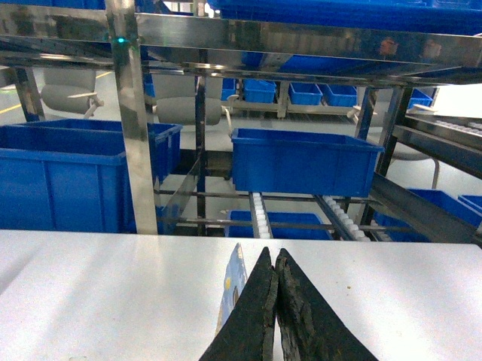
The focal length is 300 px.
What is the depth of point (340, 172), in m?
0.945
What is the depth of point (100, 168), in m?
0.559
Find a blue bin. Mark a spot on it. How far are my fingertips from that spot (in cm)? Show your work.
Where the fingertips would meet: pixel (275, 255), depth ≈ 10.1 cm
Blue bin: pixel (273, 161), depth ≈ 92.7 cm
Forward = object depth − fingertip depth = 92.7 − 10.1 = 82.6 cm
Right of the fingertips ≈ 6.7 cm
Down from the fingertips ≈ -10.5 cm
Distance = √(forward² + right² + down²) = √(82.6² + 6.7² + (-10.5)²) = 83.5 cm
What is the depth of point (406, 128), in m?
1.059
